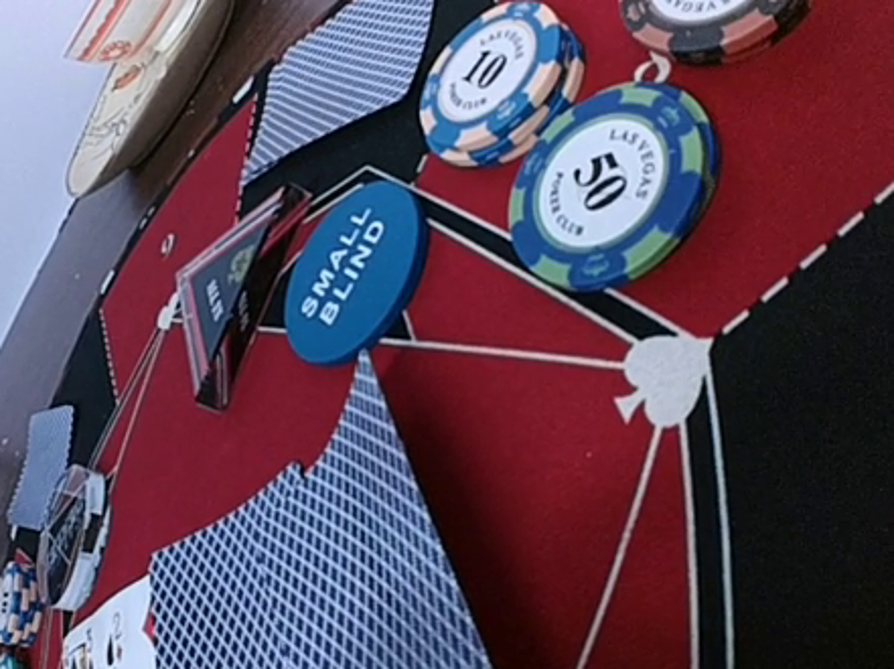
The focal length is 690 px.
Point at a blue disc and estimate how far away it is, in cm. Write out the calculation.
Position in the image: (355, 278)
Opposite edges: (304, 360), (408, 190)
Size in the image = √((408 - 304)² + (360 - 190)²) = 199 px
Physical size ≈ 4.7 cm
Depth = focal length × physical size / size in the image = 690 × 4.7 / 199 = 16.3 cm
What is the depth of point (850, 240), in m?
0.078
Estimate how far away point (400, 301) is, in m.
0.148
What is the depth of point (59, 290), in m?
0.453
